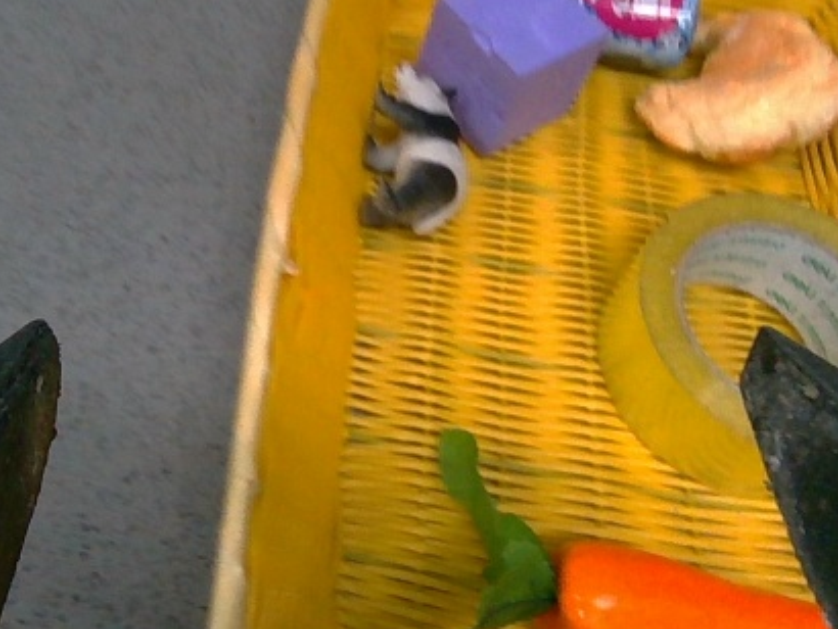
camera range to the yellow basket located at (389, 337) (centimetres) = 33.8
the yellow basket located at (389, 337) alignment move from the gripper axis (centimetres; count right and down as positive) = 2.0, 14.9
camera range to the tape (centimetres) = 33.0
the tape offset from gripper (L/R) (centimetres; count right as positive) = 17.2
